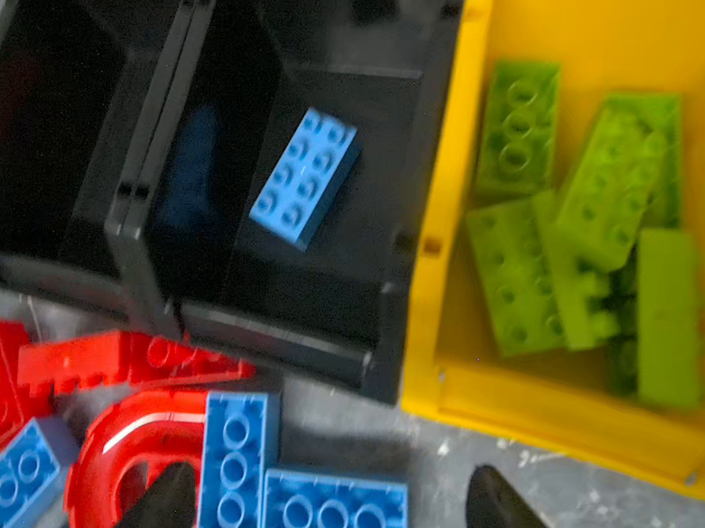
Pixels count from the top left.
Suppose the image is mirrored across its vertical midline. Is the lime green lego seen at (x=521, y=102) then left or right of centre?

left

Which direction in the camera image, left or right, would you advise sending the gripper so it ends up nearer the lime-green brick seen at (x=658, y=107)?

right

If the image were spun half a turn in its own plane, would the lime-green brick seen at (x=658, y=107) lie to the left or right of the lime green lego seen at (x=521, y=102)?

left

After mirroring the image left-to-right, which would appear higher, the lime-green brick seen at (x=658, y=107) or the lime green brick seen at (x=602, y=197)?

the lime-green brick

